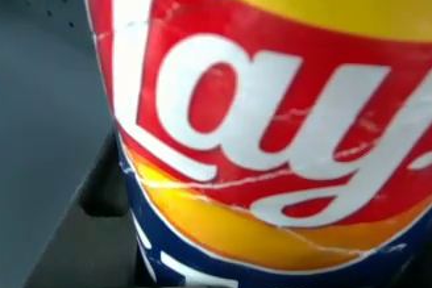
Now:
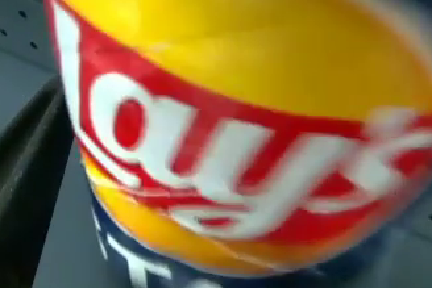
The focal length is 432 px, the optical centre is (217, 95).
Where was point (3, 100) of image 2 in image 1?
[95, 91]
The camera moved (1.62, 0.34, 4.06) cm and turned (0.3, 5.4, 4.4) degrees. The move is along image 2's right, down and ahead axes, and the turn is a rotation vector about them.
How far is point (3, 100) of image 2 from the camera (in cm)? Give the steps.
Same point in image 1: (95, 91)
Lens distortion: small
Without the rotation = (95, 91) rotated by (-0.3, -5.4, -4.4) degrees = (50, 104)
Shift in x = 50 - 3 = 47 px
Pixels from centre = 50 - 217 = -167 px
Depth = (focal length × move right - pixels from centre × move ahead) / shift = (432 × 1.62 - (-167) × 4.06) / 47 = (699.84 - (-678.02)) / 47 = 1377.86 / 47 = 29.3 cm
